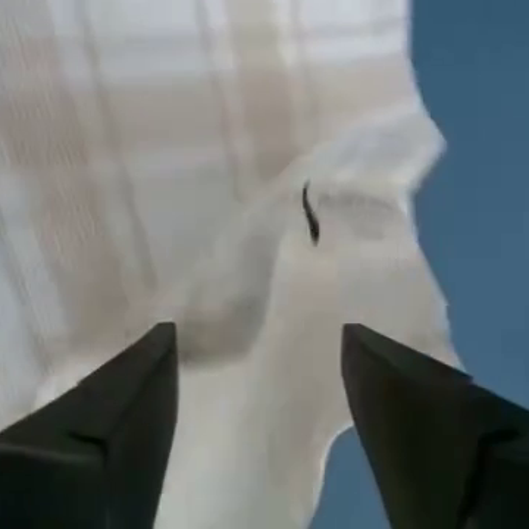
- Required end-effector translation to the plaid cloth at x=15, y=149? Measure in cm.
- 6.8 centimeters to the left; 4.2 centimeters up; 3.9 centimeters forward
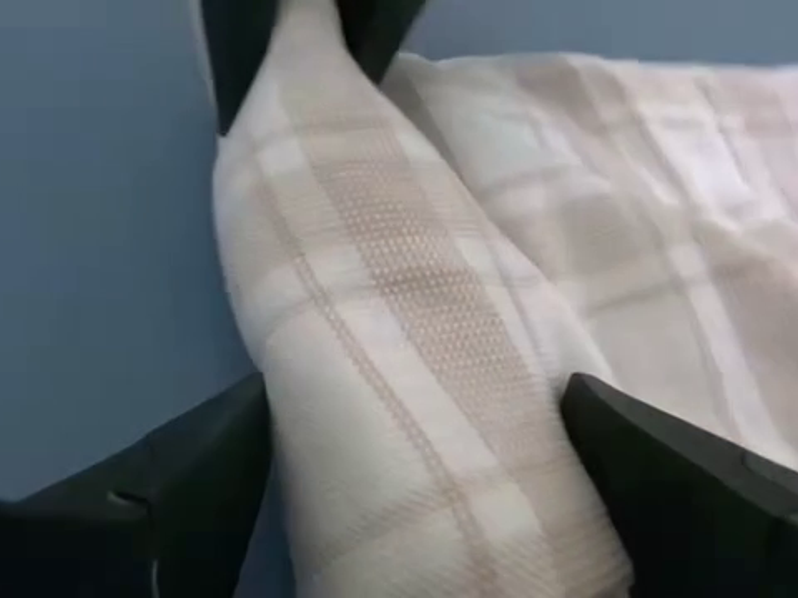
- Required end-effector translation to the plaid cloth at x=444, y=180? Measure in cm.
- 0.5 centimeters to the right; 3.9 centimeters up; 2.3 centimeters forward
